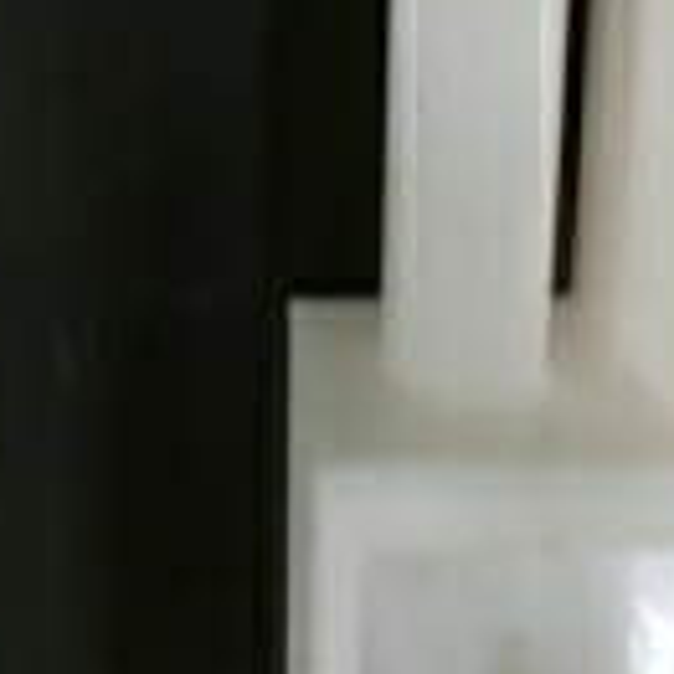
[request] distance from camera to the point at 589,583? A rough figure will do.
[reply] 9 centimetres.
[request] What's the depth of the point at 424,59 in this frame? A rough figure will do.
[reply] 7 centimetres.
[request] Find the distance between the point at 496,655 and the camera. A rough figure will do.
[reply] 9 centimetres.
